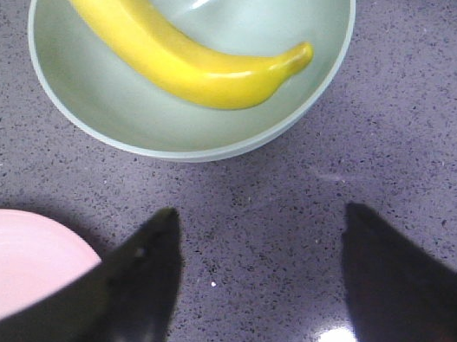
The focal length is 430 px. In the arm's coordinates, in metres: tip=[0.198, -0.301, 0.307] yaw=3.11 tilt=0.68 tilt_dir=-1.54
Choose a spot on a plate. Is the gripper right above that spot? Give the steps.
Plate: pixel (32, 255)
Where the gripper would land: (262, 269)
Gap right in the picture ≈ -0.157 m
Gap up in the picture ≈ 0.007 m
Picture right, in the arm's axes = (cos(yaw), sin(yaw)) = (cos(3.11), sin(3.11)) = (-1.000, 0.032)
Picture up, in the arm's axes = (-sin(yaw), cos(yaw)) = (-0.032, -1.000)
Move = gap right × picture right + gap up × picture up = -0.157 × (-1.000, 0.032) + 0.007 × (-0.032, -1.000) = (0.157, -0.012) m
Target = tip + move = (0.198, -0.301) + (0.157, -0.012) = (0.355, -0.313) m
Distance to move = √(0.157² + (-0.012)²) = 0.157 m
Lined up (within 0.02 m)? 0.157 ≥ 0.02, so no
